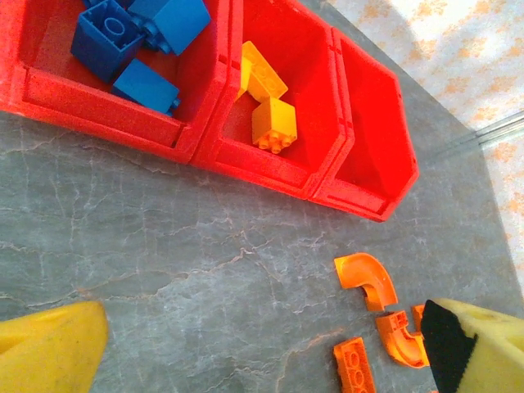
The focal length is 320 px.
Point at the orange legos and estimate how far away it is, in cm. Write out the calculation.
Position in the image: (368, 278)
Edge pixels: (353, 254), (378, 311)
Size in pixels = √((378 - 353)² + (311 - 254)²) = 62 px
Physical size ≈ 6.8 cm
Depth = focal length × physical size / size in pixels = 320 × 6.8 / 62 = 35.1 cm
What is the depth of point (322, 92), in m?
0.308
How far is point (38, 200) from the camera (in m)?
0.197
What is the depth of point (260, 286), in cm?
27.4
